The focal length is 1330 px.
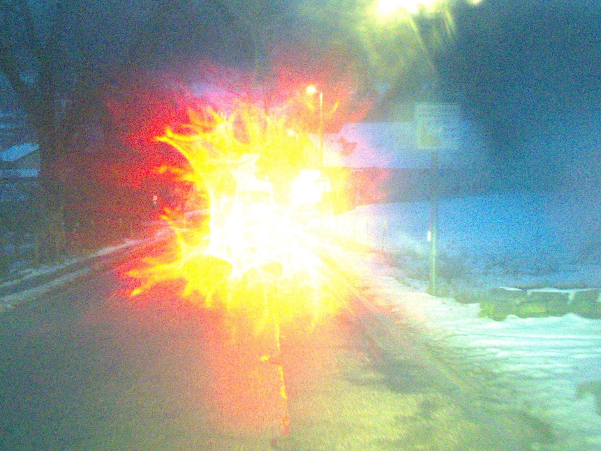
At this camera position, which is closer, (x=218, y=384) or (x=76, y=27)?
(x=218, y=384)

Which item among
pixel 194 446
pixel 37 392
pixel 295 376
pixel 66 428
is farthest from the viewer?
pixel 295 376

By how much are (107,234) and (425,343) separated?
1712 inches

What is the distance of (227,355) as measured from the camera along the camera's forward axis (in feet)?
43.6

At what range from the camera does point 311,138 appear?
7229 cm

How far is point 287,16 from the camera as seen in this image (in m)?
45.9

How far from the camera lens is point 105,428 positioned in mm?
8999

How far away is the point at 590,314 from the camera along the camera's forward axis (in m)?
14.9

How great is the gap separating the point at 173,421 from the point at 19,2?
36.7 m

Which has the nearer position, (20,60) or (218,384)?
(218,384)

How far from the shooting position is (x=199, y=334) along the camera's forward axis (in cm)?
1526

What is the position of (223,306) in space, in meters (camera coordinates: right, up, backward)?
(-1.09, -1.14, -18.89)

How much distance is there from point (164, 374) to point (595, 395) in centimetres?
398

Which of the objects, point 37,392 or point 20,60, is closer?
point 37,392

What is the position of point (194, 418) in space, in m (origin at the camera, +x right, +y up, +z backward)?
(-0.74, -1.34, -9.35)

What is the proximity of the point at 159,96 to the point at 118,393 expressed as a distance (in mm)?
33905

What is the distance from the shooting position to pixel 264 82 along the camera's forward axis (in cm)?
7194

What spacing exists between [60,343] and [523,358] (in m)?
5.19

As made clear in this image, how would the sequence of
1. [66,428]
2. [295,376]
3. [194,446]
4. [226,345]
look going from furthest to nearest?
[226,345] → [295,376] → [66,428] → [194,446]

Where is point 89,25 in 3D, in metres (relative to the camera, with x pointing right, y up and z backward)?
(-6.98, 6.56, -44.15)

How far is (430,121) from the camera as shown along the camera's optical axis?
814 inches

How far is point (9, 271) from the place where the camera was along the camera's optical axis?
35140 mm

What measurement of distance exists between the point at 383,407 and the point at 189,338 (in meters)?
5.18
